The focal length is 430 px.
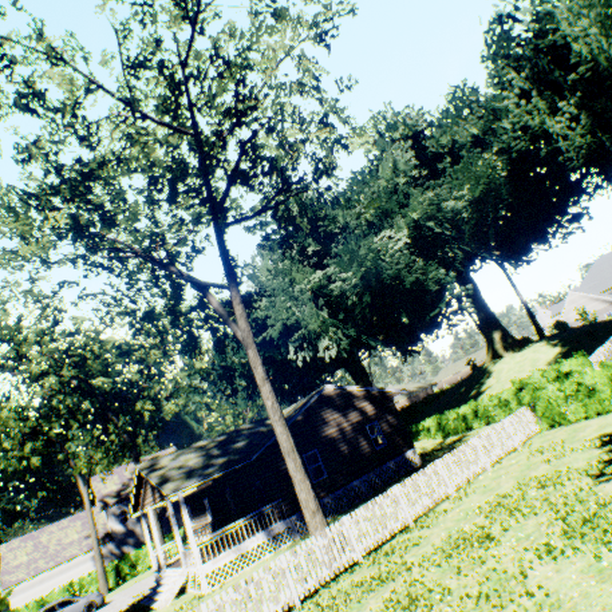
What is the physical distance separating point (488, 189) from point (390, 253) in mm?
12159

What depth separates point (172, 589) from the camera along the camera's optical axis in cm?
2256

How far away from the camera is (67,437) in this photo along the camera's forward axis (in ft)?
139

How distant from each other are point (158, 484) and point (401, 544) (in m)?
13.0

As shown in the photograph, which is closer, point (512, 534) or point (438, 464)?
point (512, 534)

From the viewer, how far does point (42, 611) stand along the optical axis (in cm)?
2964

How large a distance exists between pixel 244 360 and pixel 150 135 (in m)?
28.8

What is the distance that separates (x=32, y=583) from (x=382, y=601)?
52393mm

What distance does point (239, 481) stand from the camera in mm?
28404

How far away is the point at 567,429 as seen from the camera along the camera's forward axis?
20.1 m

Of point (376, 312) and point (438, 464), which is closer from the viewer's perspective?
point (438, 464)

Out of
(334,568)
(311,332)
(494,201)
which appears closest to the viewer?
(334,568)

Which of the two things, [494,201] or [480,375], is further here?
[480,375]

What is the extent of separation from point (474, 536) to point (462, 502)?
13.4ft

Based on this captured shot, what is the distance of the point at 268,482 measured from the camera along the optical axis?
2506 cm

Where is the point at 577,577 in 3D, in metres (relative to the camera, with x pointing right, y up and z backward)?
(4.86, -4.78, -8.25)

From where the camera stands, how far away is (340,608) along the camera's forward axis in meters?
11.8

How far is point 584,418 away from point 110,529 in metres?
52.9

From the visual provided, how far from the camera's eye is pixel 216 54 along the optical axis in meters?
14.1

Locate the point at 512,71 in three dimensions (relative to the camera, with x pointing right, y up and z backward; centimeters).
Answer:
(1306, 1489, -2569)

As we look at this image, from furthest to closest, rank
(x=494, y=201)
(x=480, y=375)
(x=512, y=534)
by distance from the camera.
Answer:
(x=480, y=375)
(x=494, y=201)
(x=512, y=534)

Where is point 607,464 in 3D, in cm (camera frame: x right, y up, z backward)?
(878, -451, -1310)

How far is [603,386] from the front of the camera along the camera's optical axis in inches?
751
